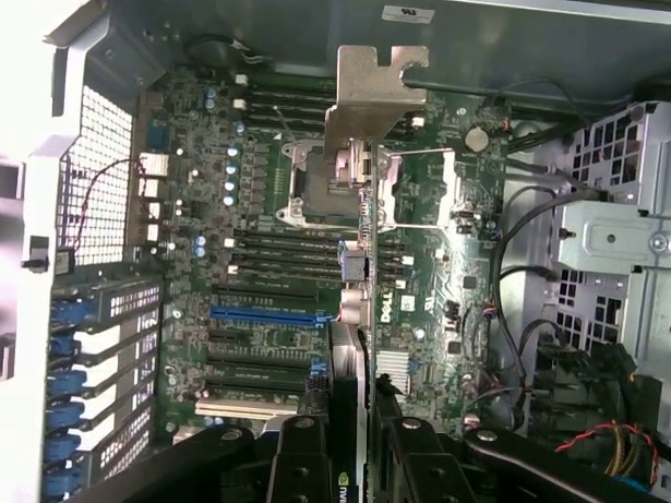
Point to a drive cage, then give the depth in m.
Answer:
(621, 243), 0.296 m

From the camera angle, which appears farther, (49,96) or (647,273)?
(647,273)

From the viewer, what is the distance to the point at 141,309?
12.68 inches

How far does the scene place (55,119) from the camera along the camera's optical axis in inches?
9.03

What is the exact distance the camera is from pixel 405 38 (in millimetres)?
290

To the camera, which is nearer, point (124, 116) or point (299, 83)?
point (124, 116)

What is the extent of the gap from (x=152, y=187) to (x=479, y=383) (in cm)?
32.1

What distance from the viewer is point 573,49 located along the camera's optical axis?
0.28m

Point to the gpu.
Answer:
(364, 266)

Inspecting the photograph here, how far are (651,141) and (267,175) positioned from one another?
0.937 ft

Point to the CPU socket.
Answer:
(343, 188)

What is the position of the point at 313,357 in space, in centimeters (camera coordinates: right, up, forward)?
(-1.9, -9.2, 37.1)

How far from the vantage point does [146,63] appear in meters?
0.29

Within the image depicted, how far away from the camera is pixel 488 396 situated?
0.37 meters

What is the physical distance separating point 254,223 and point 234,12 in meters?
0.16

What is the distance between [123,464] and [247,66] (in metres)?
0.32

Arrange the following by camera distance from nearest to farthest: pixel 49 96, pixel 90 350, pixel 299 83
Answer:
pixel 49 96 → pixel 90 350 → pixel 299 83

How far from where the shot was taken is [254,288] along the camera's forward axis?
367mm

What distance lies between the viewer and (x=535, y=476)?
86mm

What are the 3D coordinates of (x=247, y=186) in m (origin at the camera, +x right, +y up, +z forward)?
(-0.075, 0.056, 0.366)
